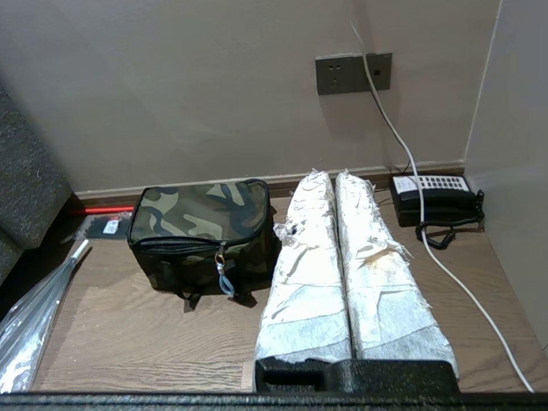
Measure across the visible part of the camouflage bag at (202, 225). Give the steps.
True size ≈ 25.9 cm
Opposite edges: (199, 185), (207, 291)
Apparent size = √((207 - 199)² + (291 - 185)²) = 106 px
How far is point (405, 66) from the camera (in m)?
0.856
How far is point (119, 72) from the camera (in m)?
0.859
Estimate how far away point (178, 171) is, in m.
1.068
